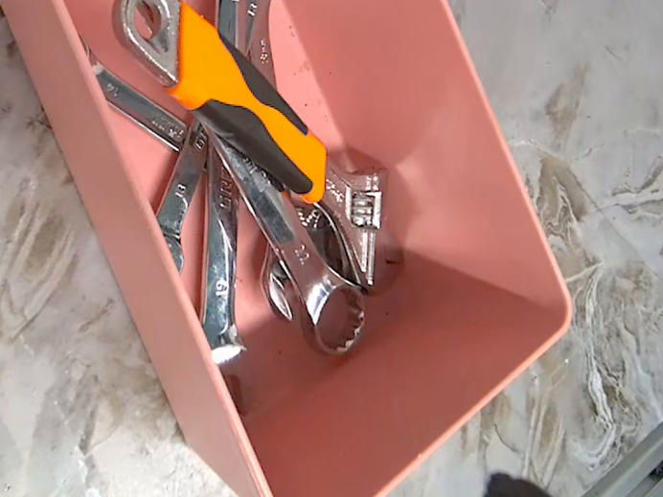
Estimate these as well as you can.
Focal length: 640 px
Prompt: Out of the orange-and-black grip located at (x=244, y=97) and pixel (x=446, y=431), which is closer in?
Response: The orange-and-black grip located at (x=244, y=97)

